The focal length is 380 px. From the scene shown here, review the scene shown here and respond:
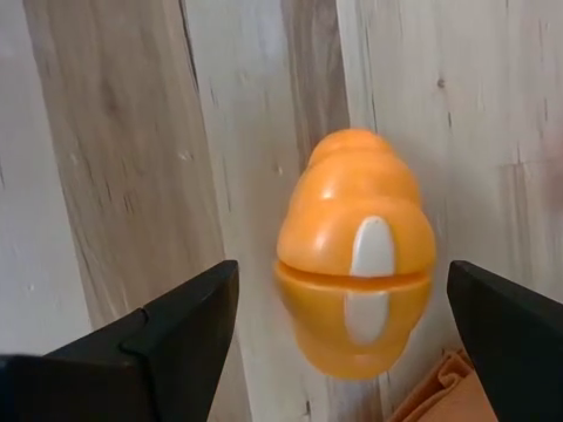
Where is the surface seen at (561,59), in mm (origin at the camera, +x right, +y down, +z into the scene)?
(91, -50, 115)

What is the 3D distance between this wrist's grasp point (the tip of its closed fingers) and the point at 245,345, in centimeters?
4.3

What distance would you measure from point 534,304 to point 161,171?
10.4 centimetres

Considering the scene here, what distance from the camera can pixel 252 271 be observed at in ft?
0.400

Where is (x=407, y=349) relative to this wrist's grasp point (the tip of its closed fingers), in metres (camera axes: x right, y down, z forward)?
(0.022, 0.027, 0.017)

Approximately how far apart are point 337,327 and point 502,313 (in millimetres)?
36

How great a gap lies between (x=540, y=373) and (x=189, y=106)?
11.0 centimetres

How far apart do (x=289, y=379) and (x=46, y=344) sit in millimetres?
77

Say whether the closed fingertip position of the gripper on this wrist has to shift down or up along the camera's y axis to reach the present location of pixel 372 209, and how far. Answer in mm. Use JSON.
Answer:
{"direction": "up", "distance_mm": 20}

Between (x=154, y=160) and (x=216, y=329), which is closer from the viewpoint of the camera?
(x=216, y=329)

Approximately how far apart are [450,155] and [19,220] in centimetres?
13.4

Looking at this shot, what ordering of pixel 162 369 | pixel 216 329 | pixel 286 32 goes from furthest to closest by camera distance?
pixel 286 32 > pixel 216 329 > pixel 162 369

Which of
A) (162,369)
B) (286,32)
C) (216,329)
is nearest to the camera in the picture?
(162,369)

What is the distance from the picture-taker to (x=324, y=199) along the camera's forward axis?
0.299 feet

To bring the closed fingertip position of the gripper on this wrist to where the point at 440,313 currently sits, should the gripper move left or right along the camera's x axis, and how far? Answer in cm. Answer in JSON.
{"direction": "right", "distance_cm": 3.3}

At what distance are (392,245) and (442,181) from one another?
4.7 cm

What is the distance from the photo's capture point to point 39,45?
115 mm

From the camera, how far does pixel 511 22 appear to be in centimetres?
11.4

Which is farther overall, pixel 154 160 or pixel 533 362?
pixel 154 160

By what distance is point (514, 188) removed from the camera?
119 millimetres

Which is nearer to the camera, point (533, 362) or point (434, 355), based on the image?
point (533, 362)

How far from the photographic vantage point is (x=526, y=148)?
0.388 feet

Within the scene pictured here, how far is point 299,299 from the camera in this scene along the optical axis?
9.1 centimetres

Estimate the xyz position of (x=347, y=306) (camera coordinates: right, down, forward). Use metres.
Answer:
(0.015, 0.022, 0.085)

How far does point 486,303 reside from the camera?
83 mm

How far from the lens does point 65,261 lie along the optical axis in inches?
4.76

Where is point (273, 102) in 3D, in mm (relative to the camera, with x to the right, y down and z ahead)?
(-2, -33, 117)
